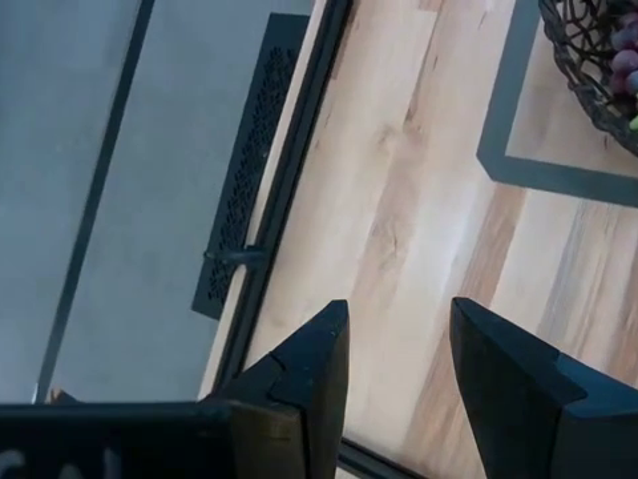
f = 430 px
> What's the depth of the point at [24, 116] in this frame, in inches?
about 85.2 in
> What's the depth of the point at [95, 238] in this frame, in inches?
about 74.1 in
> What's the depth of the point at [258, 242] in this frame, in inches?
about 18.7 in
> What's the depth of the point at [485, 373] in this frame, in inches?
about 3.1 in
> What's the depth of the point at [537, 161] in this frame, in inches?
about 14.6 in
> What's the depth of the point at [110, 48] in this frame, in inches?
about 76.5 in
